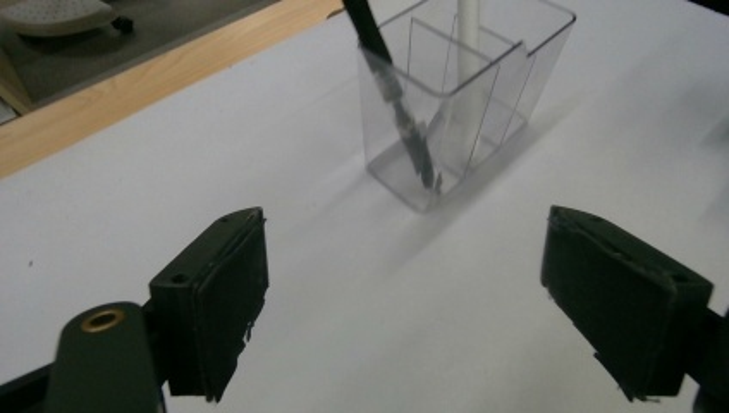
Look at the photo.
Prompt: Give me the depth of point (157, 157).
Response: The depth is 11.2 in.

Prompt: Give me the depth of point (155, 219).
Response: The depth is 10.1 in.

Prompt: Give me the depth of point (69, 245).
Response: The depth is 9.7 in.

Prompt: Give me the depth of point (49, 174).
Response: The depth is 11.0 in.

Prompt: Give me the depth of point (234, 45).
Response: The depth is 15.5 in.

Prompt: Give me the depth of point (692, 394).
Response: The depth is 7.4 in.

